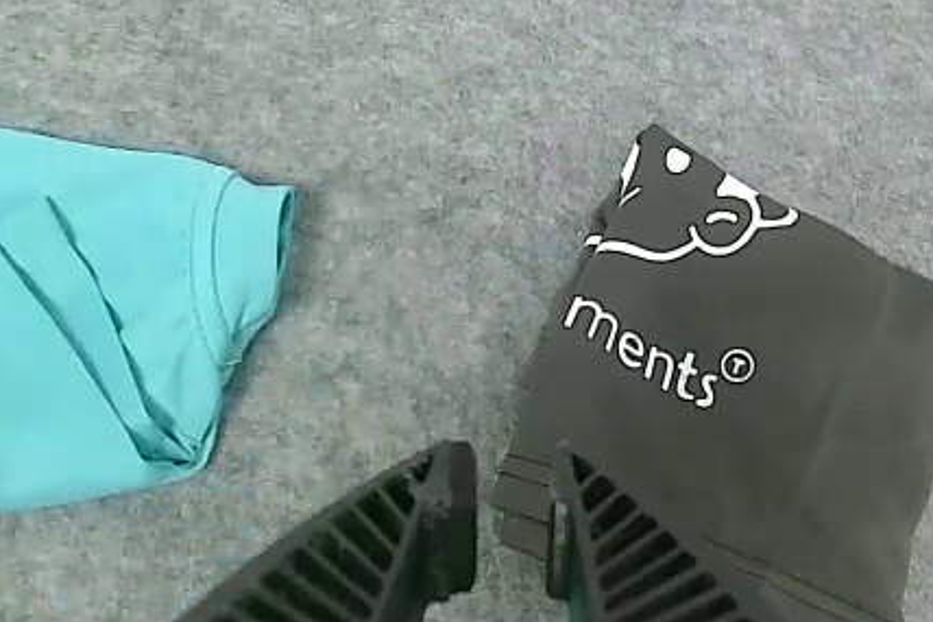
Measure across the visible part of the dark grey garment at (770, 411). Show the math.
True size ≈ 15.1 cm
Endpoints: (547, 322), (931, 476)
Apparent size = √((931 − 547)² + (476 − 322)²) = 414 px
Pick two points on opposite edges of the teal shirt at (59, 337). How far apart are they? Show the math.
True size ≈ 12.5 cm
Endpoints: (59, 140), (59, 503)
Apparent size = 503 − 140 = 363 px
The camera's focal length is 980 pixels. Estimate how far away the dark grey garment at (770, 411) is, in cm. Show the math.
Depth = focal length × true size ÷ apparent size = 980 × 15.1 ÷ 414 = 35.7 cm
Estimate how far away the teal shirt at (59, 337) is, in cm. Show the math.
Depth = focal length × true size ÷ apparent size = 980 × 12.5 ÷ 363 = 33.7 cm
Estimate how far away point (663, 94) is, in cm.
41.4
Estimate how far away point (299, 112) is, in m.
0.370
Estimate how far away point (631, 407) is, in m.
0.342
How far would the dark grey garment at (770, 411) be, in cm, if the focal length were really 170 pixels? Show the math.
Depth = focal length × true size ÷ apparent size = 170 × 15.1 ÷ 414 = 6.2 cm
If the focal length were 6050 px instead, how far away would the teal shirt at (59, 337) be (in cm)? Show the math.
Depth = focal length × true size ÷ apparent size = 6050 × 12.5 ÷ 363 = 208.3 cm
